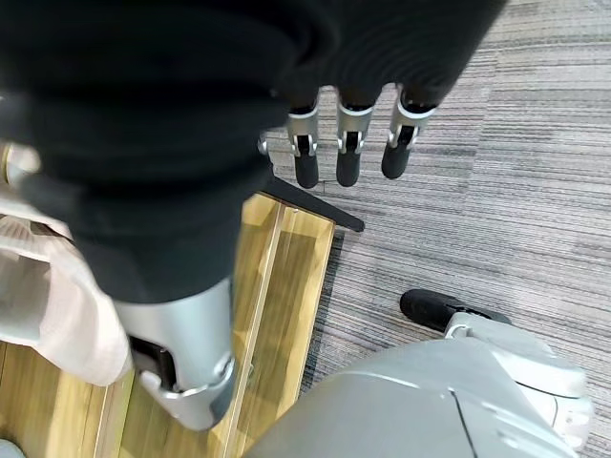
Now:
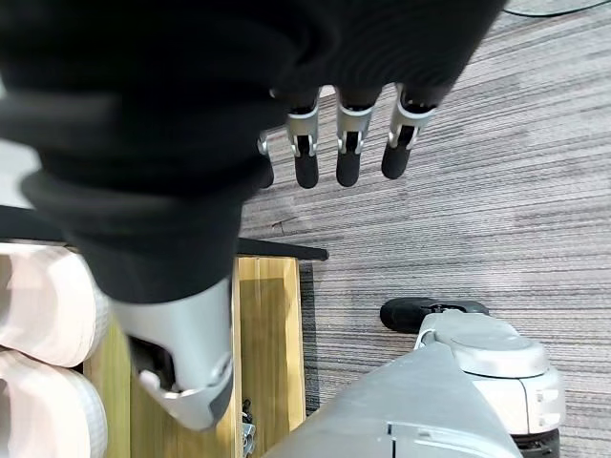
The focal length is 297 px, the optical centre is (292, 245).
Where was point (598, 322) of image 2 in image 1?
out of view
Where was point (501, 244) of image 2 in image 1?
[550, 266]
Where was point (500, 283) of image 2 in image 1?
[535, 305]
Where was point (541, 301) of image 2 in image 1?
[571, 334]
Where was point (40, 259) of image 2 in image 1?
hidden
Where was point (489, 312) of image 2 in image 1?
[512, 328]
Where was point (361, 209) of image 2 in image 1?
[412, 190]
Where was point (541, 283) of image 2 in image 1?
[578, 316]
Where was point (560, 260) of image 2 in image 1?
[607, 299]
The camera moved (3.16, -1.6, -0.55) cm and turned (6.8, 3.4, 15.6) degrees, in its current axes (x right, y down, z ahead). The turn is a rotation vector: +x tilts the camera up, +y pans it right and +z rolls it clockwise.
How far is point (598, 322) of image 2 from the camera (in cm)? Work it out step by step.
In image 1: out of view, so can't triangulate
Depth ≈ 44.3 cm
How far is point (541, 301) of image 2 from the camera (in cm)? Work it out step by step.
In image 1: (571, 334)
Lens distortion: small
With the camera's turn undone = (571, 334) rotated by (-6.8, -3.4, -15.6) degrees = (564, 292)
Shift in x = 564 - 541 = 23 px
Pixels from centre = 564 - 292 = 272 px
Depth = (focal length * move right - pixels from centre * move ahead) / shift = (297 * 3.16 - 272 * (-0.55)) / 23 = (938.52 - (-149.6)) / 23 = 1088.12 / 23 = 47.3 cm
